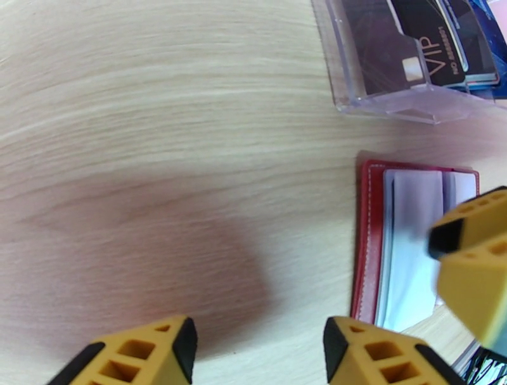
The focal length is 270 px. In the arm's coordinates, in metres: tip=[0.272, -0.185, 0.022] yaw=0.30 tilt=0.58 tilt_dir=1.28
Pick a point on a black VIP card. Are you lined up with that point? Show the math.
Black VIP card: pixel (423, 21)
Going straight down, the gripper lands at: (246, 310)
Offset right in the picture ≈ 0.073 m
Offset up in the picture ≈ 0.133 m
Picture right, in the arm's axes = (cos(yaw), sin(yaw)) = (cos(0.30), sin(0.30)) = (0.955, 0.296)
Picture up, in the arm's axes = (-sin(yaw), cos(yaw)) = (-0.296, 0.955)
Move = offset right × picture right + offset up × picture up = 0.073 × (0.955, 0.296) + 0.133 × (-0.296, 0.955) = (0.030, 0.149) m
Goal = tip + move = (0.272, -0.185) + (0.030, 0.149) = (0.302, -0.036) m
Distance to move = √(0.030² + 0.149²) = 0.152 m
Lined up (within 0.02 m)? 0.152 ≥ 0.02, so no
